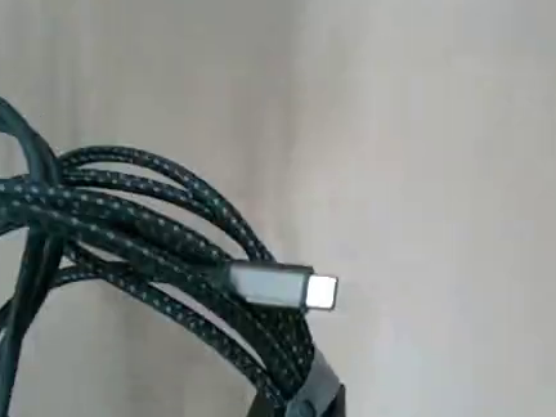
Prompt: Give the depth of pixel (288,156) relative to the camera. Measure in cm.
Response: The depth is 31 cm.

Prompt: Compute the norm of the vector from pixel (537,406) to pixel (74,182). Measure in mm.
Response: I get 332 mm.

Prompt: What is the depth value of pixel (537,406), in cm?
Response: The camera is 33 cm from pixel (537,406).

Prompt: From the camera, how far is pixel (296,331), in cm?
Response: About 15 cm.

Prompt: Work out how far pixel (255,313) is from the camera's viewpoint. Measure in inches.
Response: About 6 in from the camera.

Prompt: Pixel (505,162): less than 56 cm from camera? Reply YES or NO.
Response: YES.

